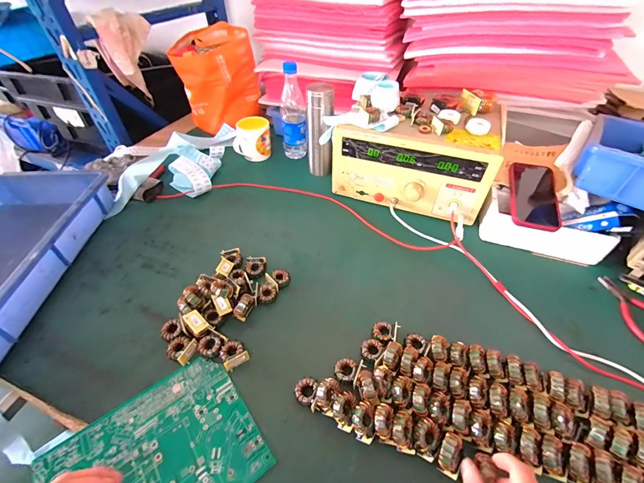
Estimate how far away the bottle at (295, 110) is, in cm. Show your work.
Edges: (291, 61), (294, 159)
Actual size: about 25.2 cm
Size in the image = sqrt((294 - 291)^2 + (159 - 61)^2) = 98 px
Focal length: about 300 px
Depth = focal length * actual size / size in the image = 300 * 25.2 / 98 = 77.1 cm
